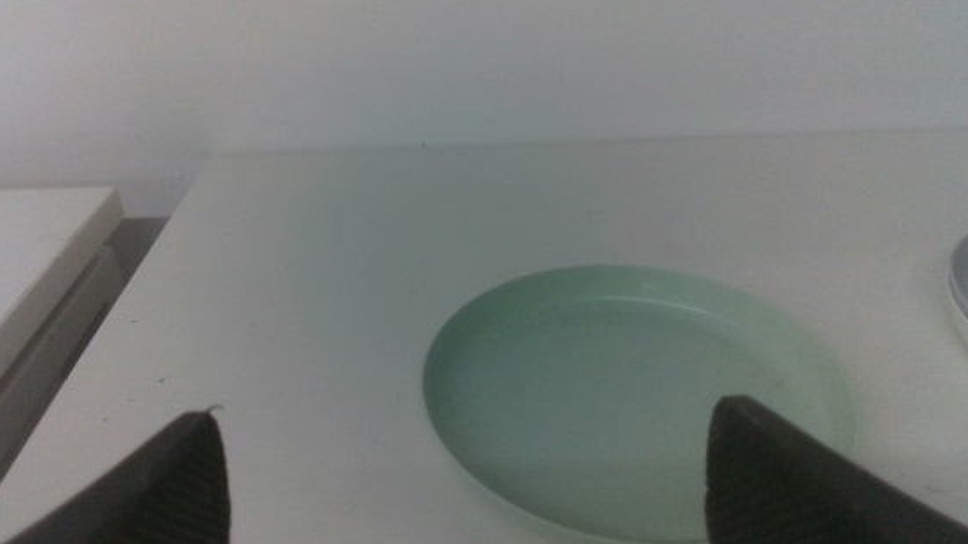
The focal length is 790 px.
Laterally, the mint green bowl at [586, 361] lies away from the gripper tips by 7.0 cm right.
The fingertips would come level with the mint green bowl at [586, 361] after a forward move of 25.2 cm.
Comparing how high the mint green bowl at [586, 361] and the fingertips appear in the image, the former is higher.
